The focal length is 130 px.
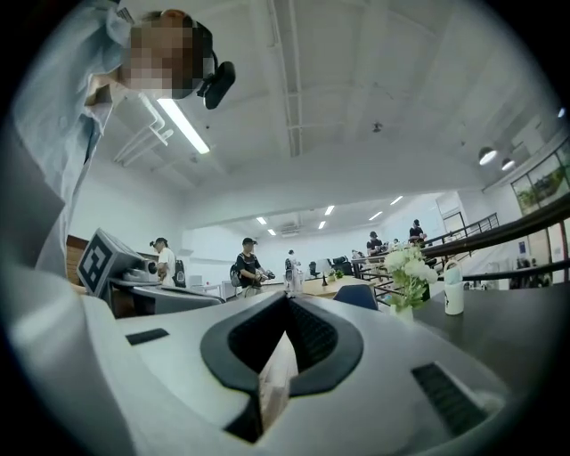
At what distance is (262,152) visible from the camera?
272.0 centimetres

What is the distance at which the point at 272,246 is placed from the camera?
17.033 feet

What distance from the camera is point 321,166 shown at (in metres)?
2.678

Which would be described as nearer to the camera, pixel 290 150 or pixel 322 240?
pixel 290 150

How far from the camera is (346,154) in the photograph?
2653 mm

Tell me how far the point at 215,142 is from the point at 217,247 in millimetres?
2979

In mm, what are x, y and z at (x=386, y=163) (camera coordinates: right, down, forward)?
(2273, -1424, 2502)

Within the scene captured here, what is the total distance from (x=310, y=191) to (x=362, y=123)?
73.67 inches

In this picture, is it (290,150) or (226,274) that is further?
(226,274)

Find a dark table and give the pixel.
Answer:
(517, 335)

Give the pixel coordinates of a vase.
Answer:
(404, 312)

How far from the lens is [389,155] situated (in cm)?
250.3

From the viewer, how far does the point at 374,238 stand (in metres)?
3.628

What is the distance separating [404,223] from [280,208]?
5332 mm

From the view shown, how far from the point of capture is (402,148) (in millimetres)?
2457

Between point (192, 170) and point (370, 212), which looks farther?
point (370, 212)

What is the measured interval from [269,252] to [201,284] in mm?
2771

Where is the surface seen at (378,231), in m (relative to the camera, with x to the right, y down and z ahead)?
(3.712, 0.214, 4.790)

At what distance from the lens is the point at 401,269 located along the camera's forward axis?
0.287m
